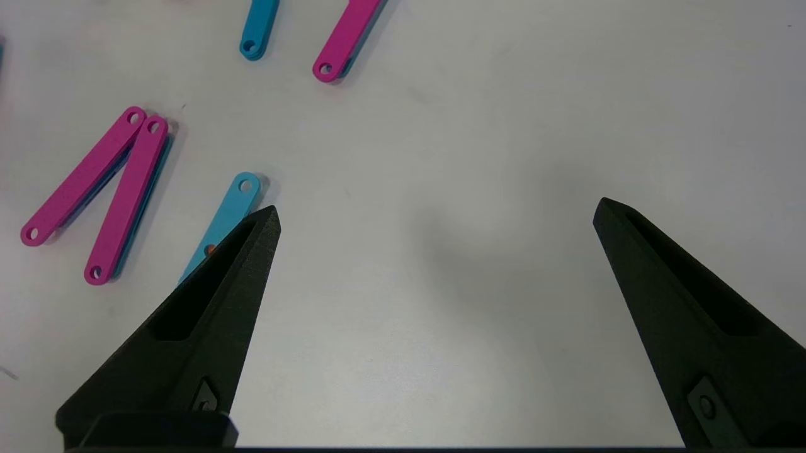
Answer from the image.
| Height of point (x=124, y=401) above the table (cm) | 20.1 |
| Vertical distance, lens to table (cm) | 26.6 |
